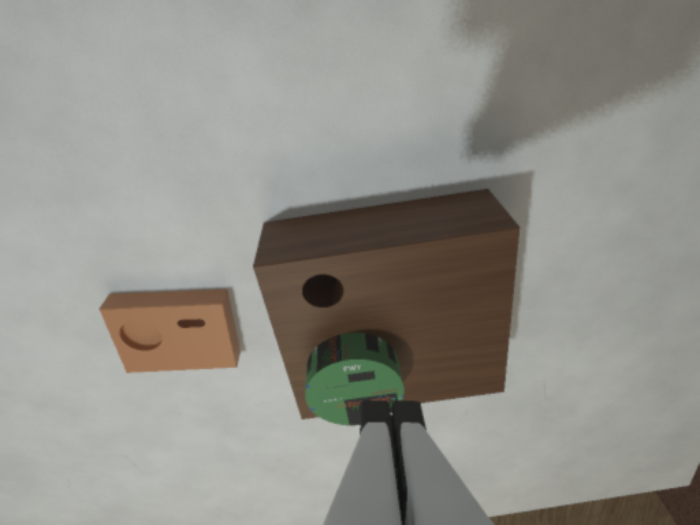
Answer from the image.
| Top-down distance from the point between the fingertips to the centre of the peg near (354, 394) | 7.3 centimeters |
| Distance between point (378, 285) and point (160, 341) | 13.8 centimeters |
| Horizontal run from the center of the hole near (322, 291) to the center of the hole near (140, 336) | 11.4 centimeters |
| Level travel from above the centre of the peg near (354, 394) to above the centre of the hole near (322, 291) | 5.1 centimeters |
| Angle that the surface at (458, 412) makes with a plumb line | 90° |
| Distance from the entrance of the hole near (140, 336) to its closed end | 0.4 centimeters |
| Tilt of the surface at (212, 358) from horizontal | 0° |
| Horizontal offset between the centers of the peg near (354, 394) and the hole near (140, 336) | 11.7 centimeters |
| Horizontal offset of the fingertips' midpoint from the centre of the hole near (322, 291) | 2.9 centimeters |
